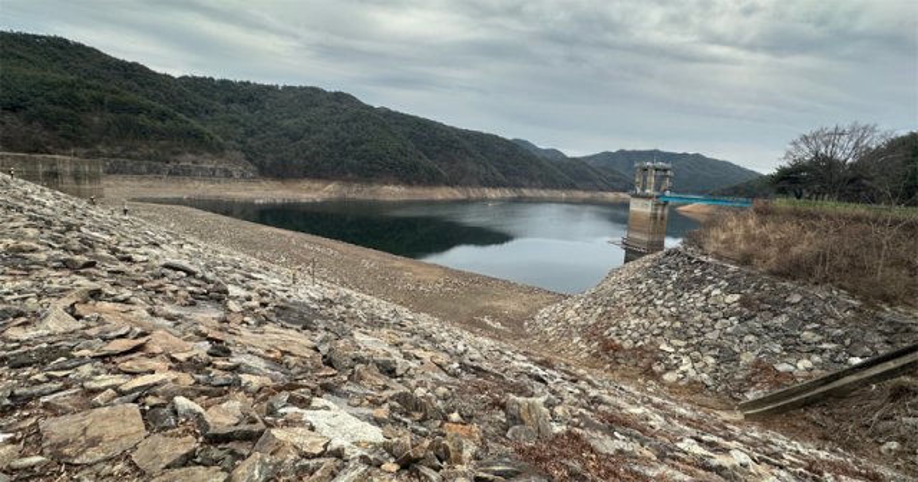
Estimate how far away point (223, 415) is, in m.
3.635
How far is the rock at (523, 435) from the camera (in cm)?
516.2
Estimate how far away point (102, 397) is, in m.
3.531
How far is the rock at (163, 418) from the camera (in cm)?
341.8
